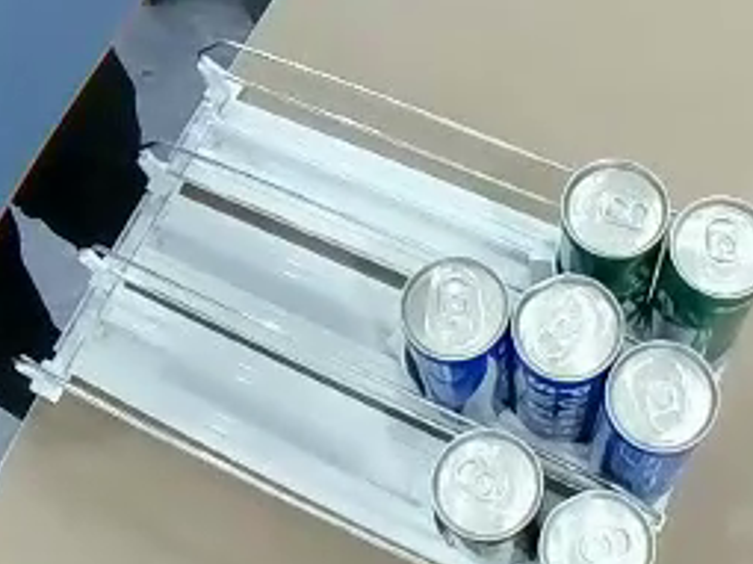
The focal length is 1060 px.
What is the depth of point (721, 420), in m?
0.599
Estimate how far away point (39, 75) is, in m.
0.415
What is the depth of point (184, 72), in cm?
179.4
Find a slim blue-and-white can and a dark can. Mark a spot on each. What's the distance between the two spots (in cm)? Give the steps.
Slim blue-and-white can: pixel (456, 305), depth ≈ 49.1 cm
Dark can: pixel (665, 388), depth ≈ 46.4 cm
Gap across the image ≈ 10.0 cm
Depth gap = 49.1 - 46.4 = 2.7 cm
Distance = sqrt(gap across the image^2 + depth gap^2) = sqrt(10.0^2 + 2.7^2) = 10.4 cm
